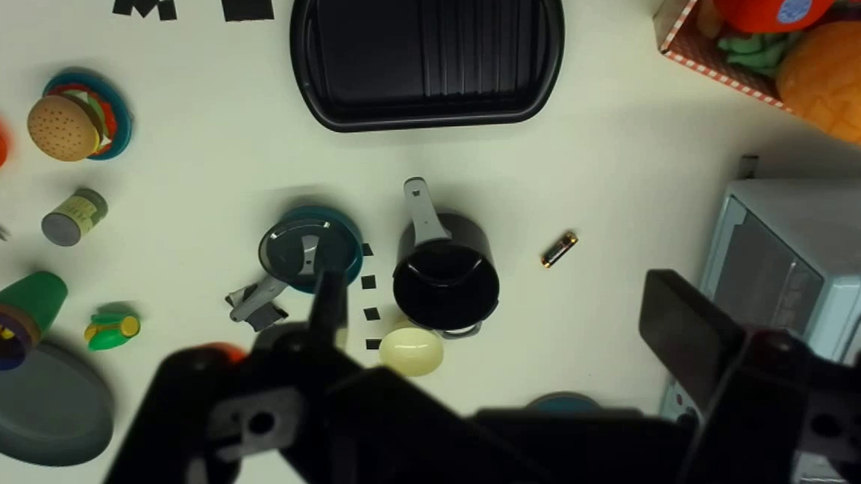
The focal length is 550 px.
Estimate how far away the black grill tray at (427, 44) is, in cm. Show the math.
Actual size ≈ 26.0 cm
Edges: (291, 58), (564, 34)
Apparent size = sqrt((564 - 291)^2 + (58 - 34)^2) = 274 px
Distance from the camera = focal length * actual size / apparent size = 550 * 26.0 / 274 = 52.2 cm
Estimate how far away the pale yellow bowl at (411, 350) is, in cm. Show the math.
Actual size ≈ 8.4 cm
Edges: (379, 352), (444, 352)
Apparent size = 444 - 379 = 65 px
Distance from the camera = focal length * actual size / apparent size = 550 * 8.4 / 65 = 71.1 cm
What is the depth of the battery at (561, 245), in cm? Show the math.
Actual size ≈ 5.2 cm
Edges: (542, 264), (574, 233)
Apparent size = sqrt((574 - 542)^2 + (264 - 233)^2) = 45 px
Distance from the camera = focal length * actual size / apparent size = 550 * 5.2 / 45 = 63.6 cm
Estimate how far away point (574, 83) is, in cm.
55.3
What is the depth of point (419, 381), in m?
0.778
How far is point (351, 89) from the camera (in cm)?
56.8
